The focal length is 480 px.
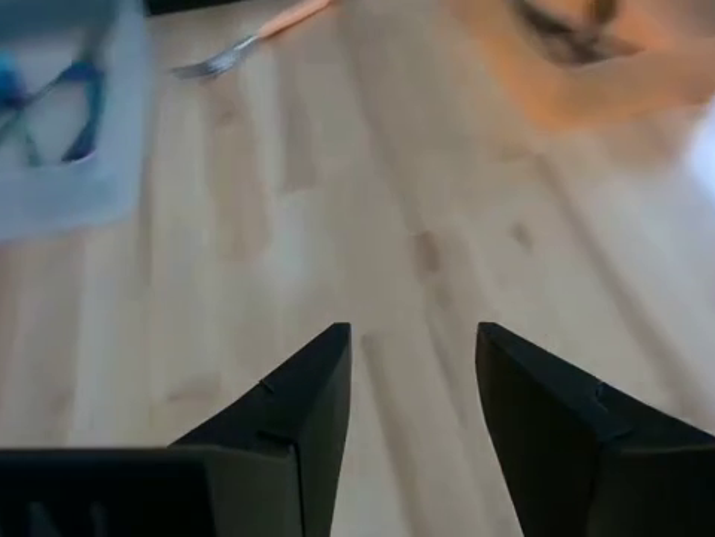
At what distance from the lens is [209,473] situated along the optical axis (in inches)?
1.41

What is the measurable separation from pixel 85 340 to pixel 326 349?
0.286 m

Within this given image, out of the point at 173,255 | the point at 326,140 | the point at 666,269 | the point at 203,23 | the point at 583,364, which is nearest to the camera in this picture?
the point at 583,364

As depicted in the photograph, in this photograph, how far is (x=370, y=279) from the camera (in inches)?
12.85

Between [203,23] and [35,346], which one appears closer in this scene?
[35,346]

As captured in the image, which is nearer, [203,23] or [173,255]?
[173,255]

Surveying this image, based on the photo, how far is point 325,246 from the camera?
0.344m

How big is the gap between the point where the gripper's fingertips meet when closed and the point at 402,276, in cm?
21.8

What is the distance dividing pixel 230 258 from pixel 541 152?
9.83 inches

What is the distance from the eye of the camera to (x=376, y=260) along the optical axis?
33.4 cm

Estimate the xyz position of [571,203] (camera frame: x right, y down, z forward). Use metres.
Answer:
(0.156, -0.047, 0.346)

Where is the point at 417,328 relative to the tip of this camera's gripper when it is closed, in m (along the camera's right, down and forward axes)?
(0.022, 0.020, 0.196)

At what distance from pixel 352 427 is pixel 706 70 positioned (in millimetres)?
371

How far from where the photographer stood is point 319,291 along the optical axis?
1.065 ft

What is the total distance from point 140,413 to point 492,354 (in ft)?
0.850

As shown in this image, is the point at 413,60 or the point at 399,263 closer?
the point at 399,263

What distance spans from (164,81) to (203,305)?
0.819 feet

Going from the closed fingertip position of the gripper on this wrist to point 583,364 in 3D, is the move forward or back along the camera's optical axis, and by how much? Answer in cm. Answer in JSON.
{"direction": "forward", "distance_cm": 17.4}

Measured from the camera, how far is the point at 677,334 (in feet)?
0.941

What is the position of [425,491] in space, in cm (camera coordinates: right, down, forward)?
(3.6, 11.7, 25.4)

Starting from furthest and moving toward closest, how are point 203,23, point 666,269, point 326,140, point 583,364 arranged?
point 203,23 → point 326,140 → point 666,269 → point 583,364

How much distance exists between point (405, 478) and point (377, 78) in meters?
0.336

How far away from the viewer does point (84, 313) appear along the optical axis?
0.330 metres

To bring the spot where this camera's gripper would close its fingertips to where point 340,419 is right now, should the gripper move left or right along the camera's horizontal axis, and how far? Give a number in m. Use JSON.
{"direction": "left", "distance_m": 0.019}

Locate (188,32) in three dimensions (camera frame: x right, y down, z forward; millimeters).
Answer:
(-171, -240, 498)

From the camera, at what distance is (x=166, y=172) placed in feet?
1.293

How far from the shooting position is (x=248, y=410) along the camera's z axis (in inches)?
2.64
